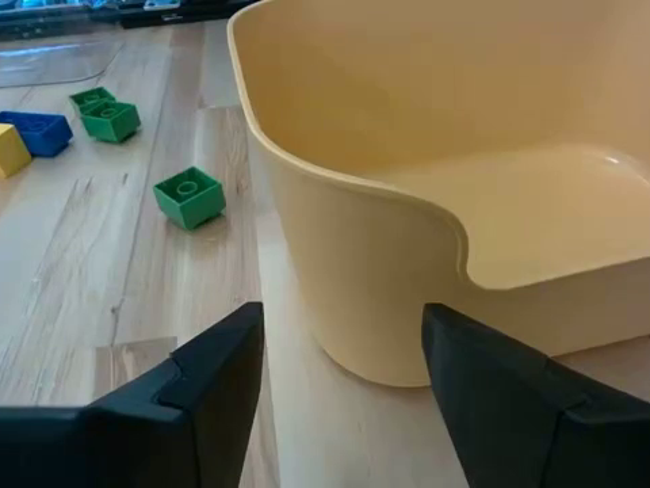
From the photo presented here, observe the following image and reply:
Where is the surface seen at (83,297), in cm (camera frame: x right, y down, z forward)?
(-12.1, 2.7, 21.2)

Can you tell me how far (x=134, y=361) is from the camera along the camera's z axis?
186 millimetres

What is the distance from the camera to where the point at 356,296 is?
14.0cm

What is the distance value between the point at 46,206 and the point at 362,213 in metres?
0.245

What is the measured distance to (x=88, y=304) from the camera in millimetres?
208

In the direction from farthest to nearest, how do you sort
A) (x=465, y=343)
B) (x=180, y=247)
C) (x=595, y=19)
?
(x=595, y=19) > (x=180, y=247) > (x=465, y=343)

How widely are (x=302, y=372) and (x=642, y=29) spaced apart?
285mm

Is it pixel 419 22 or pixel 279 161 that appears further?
pixel 419 22

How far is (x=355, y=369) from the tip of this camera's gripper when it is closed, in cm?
7.4

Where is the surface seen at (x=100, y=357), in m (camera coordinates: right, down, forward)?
(-0.099, 0.050, 0.187)

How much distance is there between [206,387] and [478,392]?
0.048 m

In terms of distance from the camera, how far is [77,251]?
23.6cm

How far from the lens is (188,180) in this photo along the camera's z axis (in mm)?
265

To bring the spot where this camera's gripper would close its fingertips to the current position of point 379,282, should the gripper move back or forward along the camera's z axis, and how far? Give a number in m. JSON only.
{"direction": "forward", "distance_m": 0.022}

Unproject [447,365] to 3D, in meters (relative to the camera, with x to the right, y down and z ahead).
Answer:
(0.025, 0.025, 0.092)

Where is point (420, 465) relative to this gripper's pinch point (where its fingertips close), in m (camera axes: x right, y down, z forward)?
(0.028, 0.058, 0.044)

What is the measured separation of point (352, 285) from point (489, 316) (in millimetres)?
46

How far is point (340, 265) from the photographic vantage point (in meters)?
0.133

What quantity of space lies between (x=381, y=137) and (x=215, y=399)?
246mm

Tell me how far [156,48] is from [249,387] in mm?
496

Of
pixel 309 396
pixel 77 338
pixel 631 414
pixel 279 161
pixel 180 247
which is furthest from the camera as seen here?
pixel 180 247

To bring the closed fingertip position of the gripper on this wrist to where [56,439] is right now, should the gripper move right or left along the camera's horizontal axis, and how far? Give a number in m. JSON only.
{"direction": "left", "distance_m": 0.027}

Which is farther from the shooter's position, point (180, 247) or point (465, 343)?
point (180, 247)

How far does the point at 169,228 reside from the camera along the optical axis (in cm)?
25.2

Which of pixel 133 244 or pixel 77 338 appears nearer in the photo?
pixel 77 338

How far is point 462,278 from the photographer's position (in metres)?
0.127

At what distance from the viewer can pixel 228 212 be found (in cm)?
26.2
